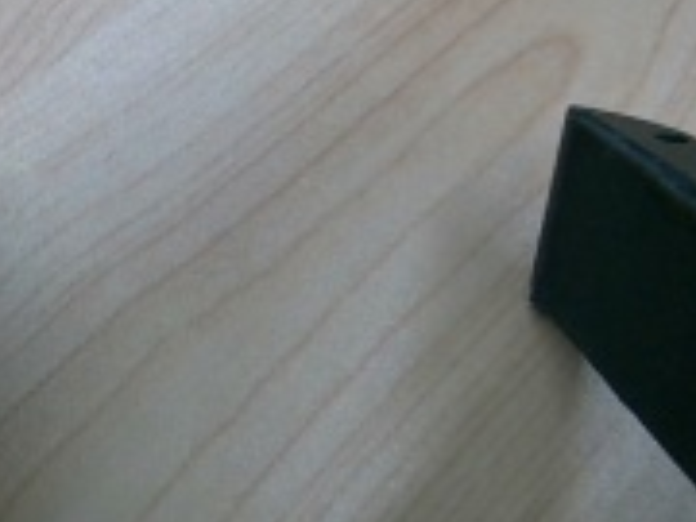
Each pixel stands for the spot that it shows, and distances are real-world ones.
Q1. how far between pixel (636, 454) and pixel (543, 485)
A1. 1.2 cm

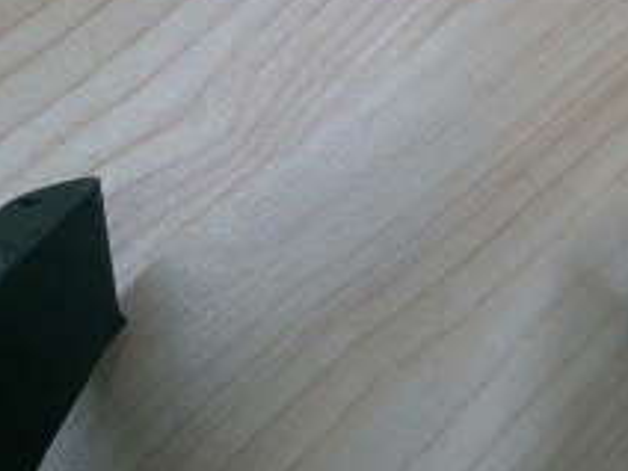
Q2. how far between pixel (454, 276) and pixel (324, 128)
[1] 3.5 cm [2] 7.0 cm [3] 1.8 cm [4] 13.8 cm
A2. [1] 3.5 cm

